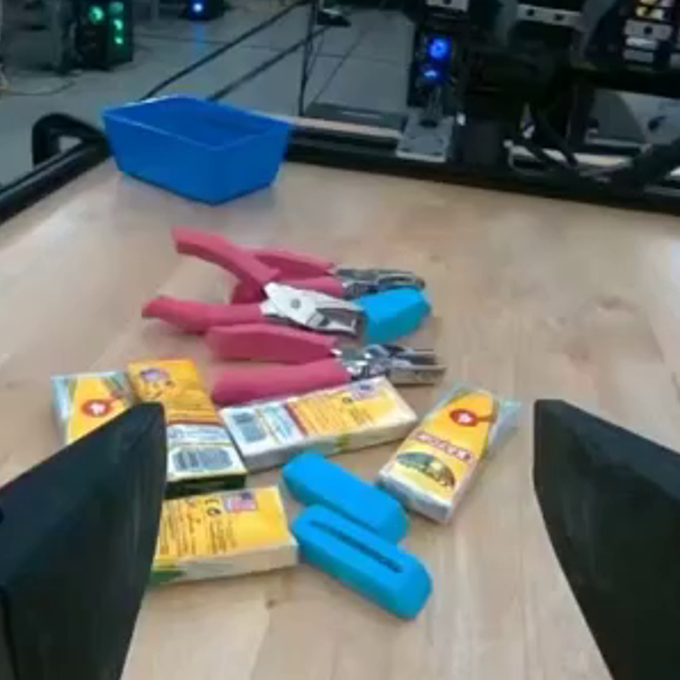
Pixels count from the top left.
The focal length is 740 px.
- Which side of the frame, left or right, would you cut away to lose the yellow pack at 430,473 while keeping the light-blue eraser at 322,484?
= right
- Moving a pointer rightward across the image, is the yellow pack reached after the light-blue eraser?
= yes
- If I poke the blue bin at 195,144 on its right side, will it slide toward the centre of the photo?
= no
